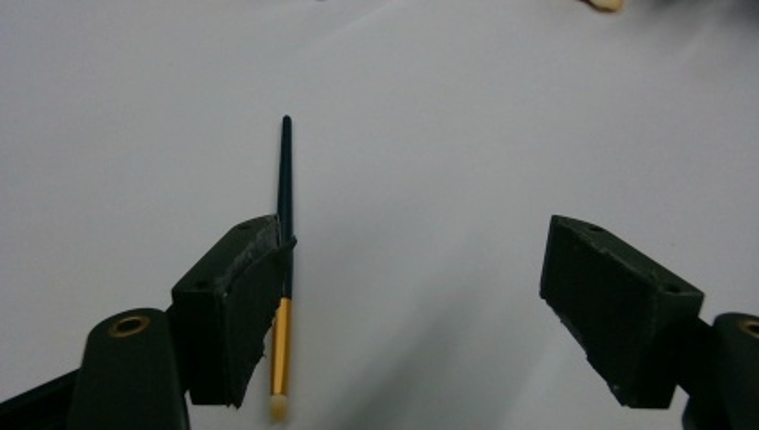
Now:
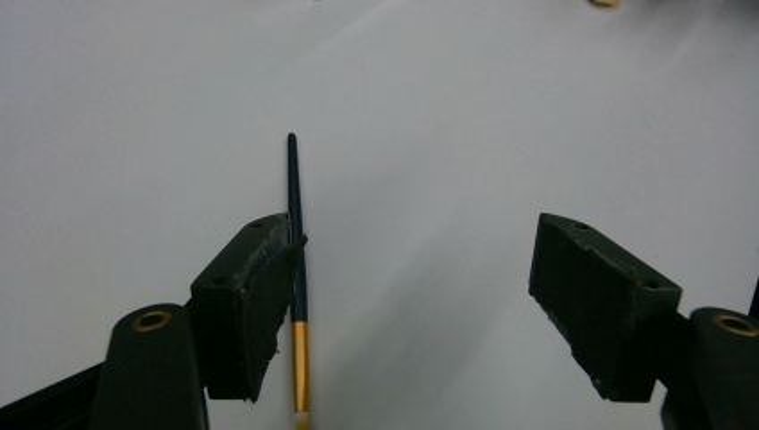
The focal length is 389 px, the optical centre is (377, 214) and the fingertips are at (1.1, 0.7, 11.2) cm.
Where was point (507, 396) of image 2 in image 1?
[513, 399]
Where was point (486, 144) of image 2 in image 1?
[488, 142]
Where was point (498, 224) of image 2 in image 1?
[502, 223]
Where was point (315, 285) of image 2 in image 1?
[304, 280]
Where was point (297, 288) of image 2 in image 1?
[286, 288]
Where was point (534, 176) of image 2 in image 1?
[538, 176]
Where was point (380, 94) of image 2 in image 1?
[379, 89]
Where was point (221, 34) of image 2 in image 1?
[220, 31]
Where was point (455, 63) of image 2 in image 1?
[457, 61]
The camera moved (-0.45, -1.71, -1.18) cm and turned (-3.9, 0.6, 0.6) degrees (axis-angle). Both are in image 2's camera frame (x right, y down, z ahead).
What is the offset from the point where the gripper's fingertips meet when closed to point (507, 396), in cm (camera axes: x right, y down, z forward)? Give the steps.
Same point in image 1: (513, 399)
Lens distortion: small
Corrected for the turn = (513, 399) rotated by (3.9, -0.6, -0.6) degrees = (506, 366)
Disparity in y = 366 - 396 = -30 px
Pixels from centre = 366 - 214 = 152 px
Depth = (focal length × move down - pixels from centre × move ahead) / disparity = (389 × (-1.71) - 152 × (-1.18)) / (-30) = (-665.19 - (-179.36)) / (-30) = -485.83 / (-30) = 16.2 cm
Right of the camera = (x - centre x) × depth / focal length = (507 - 377) × 16.2 / 389 = 5.4 cm
Down from the camera = (y - centre y) × depth / focal length = (396 - 214) × 16.2 / 389 = 7.6 cm
Offset = (right, down, depth) - fingertips = (5.4, 7.6, 16.2) - (1.1, 0.7, 11.2) = (4.3, 6.9, 5.0) cm
Is that point where the fingertips would close? no
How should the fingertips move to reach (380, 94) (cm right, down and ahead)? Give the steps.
Same point in image 1: (379, 89)
Lens distortion: small
Corrected for the turn = (379, 89) rotated by (3.9, -0.6, -0.6) degrees = (373, 59)
Disparity in y = 59 - 94 = -35 px
Pixels from centre = 59 - 214 = -155 px
Depth = (focal length × move down - pixels from centre × move ahead) / disparity = (389 × (-1.71) - (-155) × (-1.18)) / (-35) = (-665.19 - 182.9) / (-35) = -848.09 / (-35) = 24.2 cm
Right of the camera = (x - centre x) × depth / focal length = (380 - 377) × 24.2 / 389 = 0.2 cm
Down from the camera = (y - centre y) × depth / focal length = (94 - 214) × 24.2 / 389 = -7.5 cm
Offset = (right, down, depth) - fingertips = (0.2, -7.5, 24.2) - (1.1, 0.7, 11.2) = (-0.9, -8.2, 13.0) cm
Is that point where the fingertips would close? no
